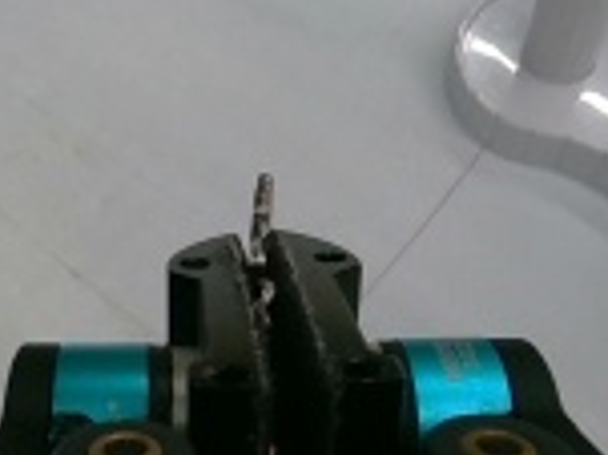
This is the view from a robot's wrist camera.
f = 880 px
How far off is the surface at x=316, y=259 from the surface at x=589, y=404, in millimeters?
144 millimeters

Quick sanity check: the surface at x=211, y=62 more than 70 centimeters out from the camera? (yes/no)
no

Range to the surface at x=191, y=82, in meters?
0.285 meters

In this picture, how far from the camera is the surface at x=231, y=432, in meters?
0.080 meters

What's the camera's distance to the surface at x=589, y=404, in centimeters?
23.3 centimeters

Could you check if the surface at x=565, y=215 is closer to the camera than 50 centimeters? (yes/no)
yes

